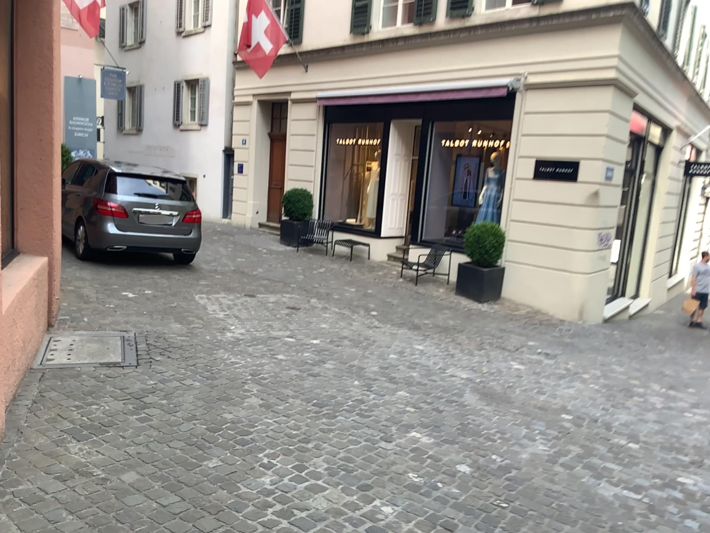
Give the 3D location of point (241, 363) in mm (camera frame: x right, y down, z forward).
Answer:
(-864, 774, 4730)

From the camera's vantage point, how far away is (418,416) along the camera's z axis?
4.09m

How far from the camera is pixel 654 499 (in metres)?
3.33

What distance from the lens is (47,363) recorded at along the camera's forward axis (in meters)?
4.10

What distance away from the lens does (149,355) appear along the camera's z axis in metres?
4.62

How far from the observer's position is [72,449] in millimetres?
2910

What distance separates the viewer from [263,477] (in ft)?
9.50

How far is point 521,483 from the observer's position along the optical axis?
3260mm

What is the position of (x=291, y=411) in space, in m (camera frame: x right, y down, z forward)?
(-0.38, 0.94, 3.84)

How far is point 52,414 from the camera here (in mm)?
3289

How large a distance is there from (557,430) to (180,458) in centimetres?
271

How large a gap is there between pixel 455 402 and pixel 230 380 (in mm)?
1715

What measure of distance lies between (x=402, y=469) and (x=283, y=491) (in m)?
0.73

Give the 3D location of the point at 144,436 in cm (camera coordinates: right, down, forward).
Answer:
(-111, 91, 320)

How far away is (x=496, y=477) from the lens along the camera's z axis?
3283 millimetres
